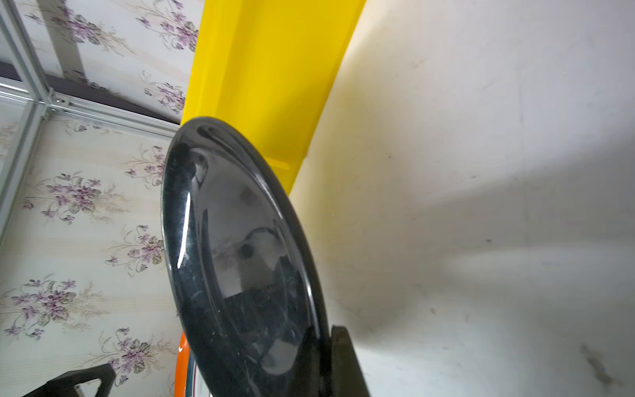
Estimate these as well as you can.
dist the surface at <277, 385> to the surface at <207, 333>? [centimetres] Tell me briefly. Somewhere around 5.9 centimetres.
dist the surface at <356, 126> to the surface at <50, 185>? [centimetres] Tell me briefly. Somewhere around 80.0 centimetres.
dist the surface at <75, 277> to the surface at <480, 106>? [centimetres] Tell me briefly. Somewhere around 84.0 centimetres.
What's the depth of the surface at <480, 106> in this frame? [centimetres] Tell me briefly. Approximately 11.1 centimetres.
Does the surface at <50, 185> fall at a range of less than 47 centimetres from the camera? no
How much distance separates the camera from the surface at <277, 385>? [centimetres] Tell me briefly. The surface at <277, 385> sits about 13.0 centimetres away.
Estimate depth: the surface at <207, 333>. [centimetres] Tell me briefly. The surface at <207, 333> sits about 16.3 centimetres away.
